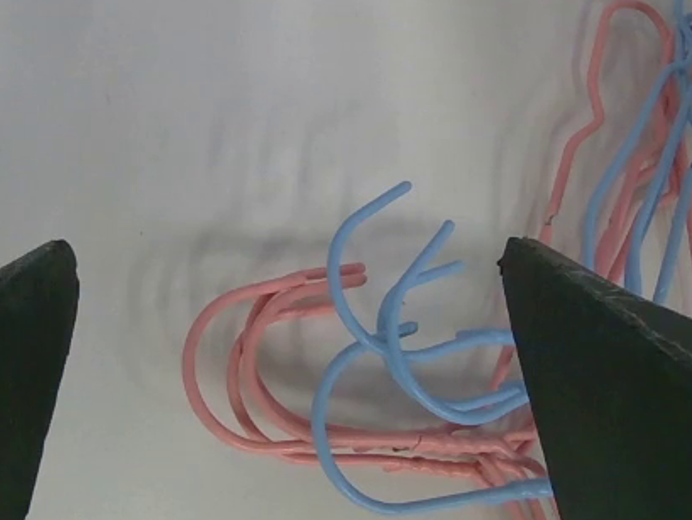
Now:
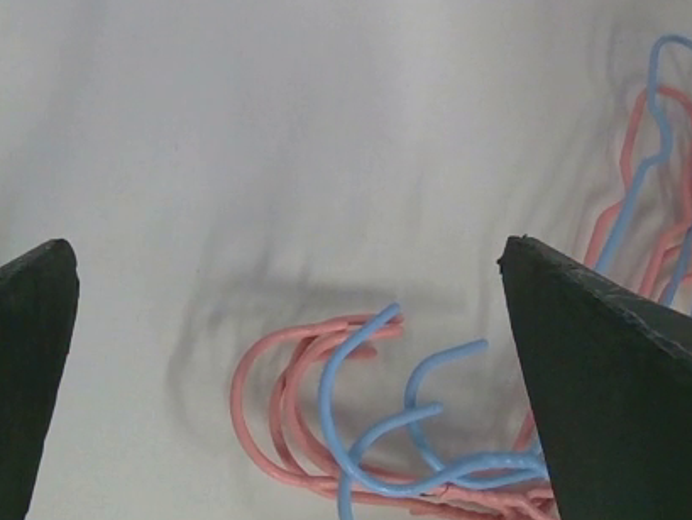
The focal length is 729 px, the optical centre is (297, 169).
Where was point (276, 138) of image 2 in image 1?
[218, 82]
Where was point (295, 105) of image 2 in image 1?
[236, 45]
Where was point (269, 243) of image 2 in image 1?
[217, 196]
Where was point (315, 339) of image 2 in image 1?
[273, 296]
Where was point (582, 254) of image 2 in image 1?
[552, 182]
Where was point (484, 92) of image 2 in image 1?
[440, 16]
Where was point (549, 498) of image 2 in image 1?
[527, 440]
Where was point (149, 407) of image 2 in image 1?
[98, 382]
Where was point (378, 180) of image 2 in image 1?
[330, 120]
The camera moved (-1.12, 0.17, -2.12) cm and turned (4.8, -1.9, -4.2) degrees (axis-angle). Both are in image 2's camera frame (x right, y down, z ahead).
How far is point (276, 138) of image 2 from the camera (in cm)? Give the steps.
Same point in image 1: (218, 82)
Lens distortion: small
With the camera's turn undone = (218, 82) rotated by (-4.8, 1.9, 4.2) degrees = (247, 139)
Disparity in x = 247 - 276 = -29 px
Pixels from centre = 247 - 297 = -50 px
Depth = (focal length × move right - pixels from centre × move ahead) / disparity = (729 × (-1.12) - (-50) × (-2.12)) / (-29) = (-816.48 - 106) / (-29) = -922.48 / (-29) = 31.8 cm
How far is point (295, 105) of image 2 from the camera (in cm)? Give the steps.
Same point in image 1: (236, 45)
Lens distortion: small
With the camera's turn undone = (236, 45) rotated by (-4.8, 1.9, 4.2) degrees = (268, 104)
Disparity in x = 268 - 295 = -27 px
Pixels from centre = 268 - 297 = -29 px
Depth = (focal length × move right - pixels from centre × move ahead) / disparity = (729 × (-1.12) - (-29) × (-2.12)) / (-27) = (-816.48 - 61.48) / (-27) = -877.96 / (-27) = 32.5 cm
